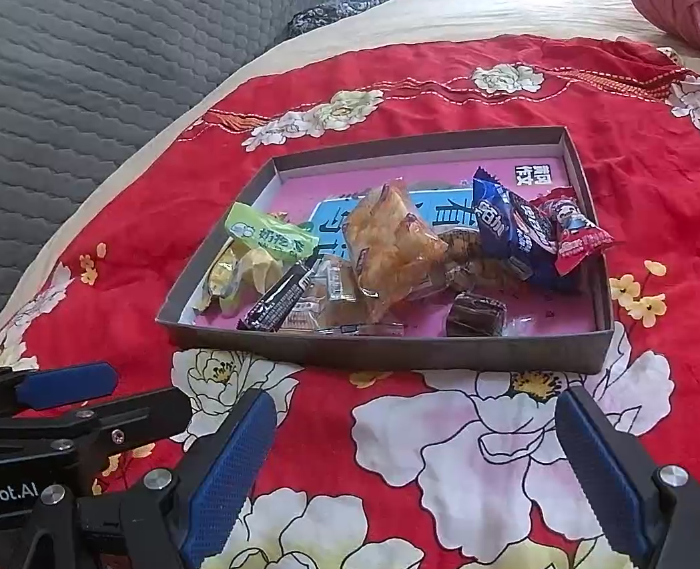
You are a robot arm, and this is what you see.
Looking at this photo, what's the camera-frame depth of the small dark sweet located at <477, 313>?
0.20 metres
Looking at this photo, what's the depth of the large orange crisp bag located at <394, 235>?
0.22 metres
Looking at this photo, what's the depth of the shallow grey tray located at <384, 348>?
0.22 metres
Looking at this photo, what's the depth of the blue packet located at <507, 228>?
0.21 metres
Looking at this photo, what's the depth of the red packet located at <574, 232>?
0.19 metres
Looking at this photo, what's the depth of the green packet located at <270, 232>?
0.32 metres
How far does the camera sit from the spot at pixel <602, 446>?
0.07 metres
